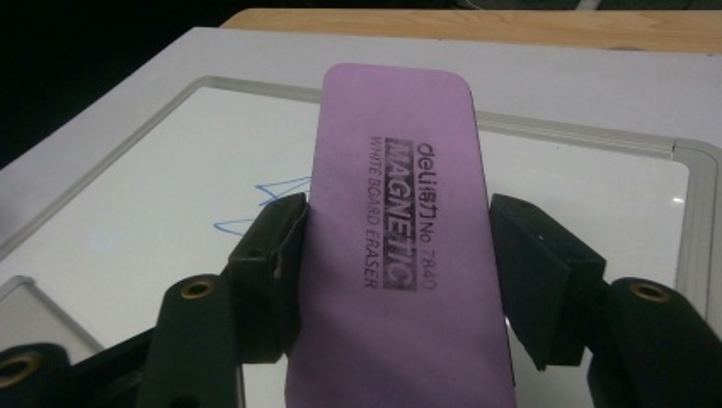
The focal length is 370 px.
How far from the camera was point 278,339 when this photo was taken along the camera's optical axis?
0.072 m

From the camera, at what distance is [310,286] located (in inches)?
3.27

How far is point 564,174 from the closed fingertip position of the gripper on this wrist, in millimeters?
151

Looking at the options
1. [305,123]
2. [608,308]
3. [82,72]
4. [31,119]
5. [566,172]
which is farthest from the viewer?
[82,72]

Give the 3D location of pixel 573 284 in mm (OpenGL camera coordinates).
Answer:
(38, -14, -66)

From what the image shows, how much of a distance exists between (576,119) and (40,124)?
2.387 feet

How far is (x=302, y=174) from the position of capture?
0.269 m

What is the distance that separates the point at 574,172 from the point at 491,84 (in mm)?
112

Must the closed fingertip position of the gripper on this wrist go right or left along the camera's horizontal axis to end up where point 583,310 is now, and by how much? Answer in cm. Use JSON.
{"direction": "right", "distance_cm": 3.3}

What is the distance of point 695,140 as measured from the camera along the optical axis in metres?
0.203

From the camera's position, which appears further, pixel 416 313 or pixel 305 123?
pixel 305 123

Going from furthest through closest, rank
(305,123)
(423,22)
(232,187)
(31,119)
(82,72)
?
(82,72) → (31,119) → (423,22) → (305,123) → (232,187)

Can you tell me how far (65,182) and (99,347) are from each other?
0.751 ft

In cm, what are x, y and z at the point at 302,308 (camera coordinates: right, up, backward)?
(-1.3, -2.3, -8.1)

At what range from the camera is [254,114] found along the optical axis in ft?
1.094

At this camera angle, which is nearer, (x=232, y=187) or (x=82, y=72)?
(x=232, y=187)

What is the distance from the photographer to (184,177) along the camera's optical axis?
11.99 inches

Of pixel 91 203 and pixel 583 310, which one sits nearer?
pixel 583 310

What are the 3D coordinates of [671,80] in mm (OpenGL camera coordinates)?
(210, 84, -247)

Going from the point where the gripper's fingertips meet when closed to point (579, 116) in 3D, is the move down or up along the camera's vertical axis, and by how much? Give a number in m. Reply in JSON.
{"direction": "up", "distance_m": 0.068}

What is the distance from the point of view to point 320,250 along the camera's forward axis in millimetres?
86

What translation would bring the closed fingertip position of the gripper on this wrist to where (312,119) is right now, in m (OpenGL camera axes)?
(-0.048, 0.079, -0.194)

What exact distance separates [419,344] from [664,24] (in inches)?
14.77

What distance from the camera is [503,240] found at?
0.085m

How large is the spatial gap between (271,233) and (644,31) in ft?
1.204

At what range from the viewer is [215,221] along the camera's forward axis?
0.864ft

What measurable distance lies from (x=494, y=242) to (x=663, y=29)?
0.336 meters
